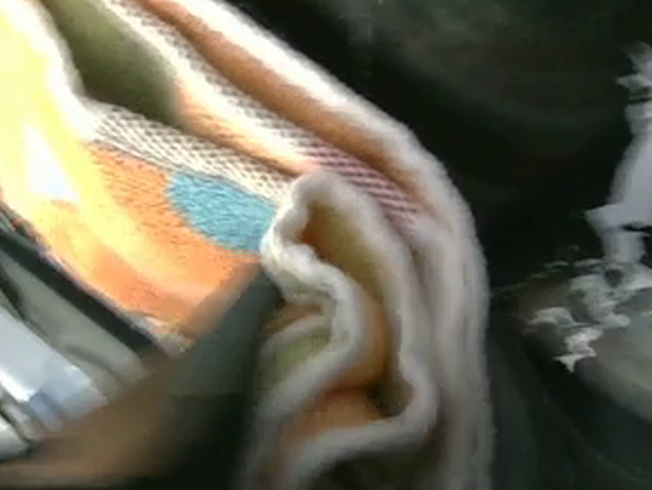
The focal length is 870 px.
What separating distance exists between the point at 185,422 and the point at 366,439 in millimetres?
23

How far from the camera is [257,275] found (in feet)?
0.435

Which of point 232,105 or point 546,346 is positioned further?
point 546,346

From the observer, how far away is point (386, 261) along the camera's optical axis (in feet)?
0.353

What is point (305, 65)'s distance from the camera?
0.114 meters

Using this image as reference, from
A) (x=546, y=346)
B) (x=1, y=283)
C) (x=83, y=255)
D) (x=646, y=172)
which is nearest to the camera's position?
(x=646, y=172)

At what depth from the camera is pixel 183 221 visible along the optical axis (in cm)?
14.2

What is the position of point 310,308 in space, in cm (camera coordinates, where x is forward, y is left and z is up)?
(11.1, 0.2, -0.8)

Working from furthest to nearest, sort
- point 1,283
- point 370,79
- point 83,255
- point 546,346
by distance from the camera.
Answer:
point 1,283
point 83,255
point 546,346
point 370,79

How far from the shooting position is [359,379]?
10.3cm

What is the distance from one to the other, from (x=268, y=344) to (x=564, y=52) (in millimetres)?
50

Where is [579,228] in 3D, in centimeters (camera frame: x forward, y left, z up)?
(11.9, -3.5, 0.2)

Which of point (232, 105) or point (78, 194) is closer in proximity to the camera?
point (232, 105)

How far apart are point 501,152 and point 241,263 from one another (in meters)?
0.046

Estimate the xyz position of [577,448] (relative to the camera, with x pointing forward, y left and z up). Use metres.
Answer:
(0.075, -0.021, -0.017)

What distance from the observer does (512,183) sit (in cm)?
12.1

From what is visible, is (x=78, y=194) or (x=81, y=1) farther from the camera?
(x=78, y=194)

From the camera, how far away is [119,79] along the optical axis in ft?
0.427

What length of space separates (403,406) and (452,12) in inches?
1.85

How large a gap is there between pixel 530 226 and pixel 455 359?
3.2cm

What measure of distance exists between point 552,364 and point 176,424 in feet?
0.291

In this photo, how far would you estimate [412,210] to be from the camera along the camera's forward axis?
11.1 cm

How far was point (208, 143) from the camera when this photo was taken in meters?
0.126
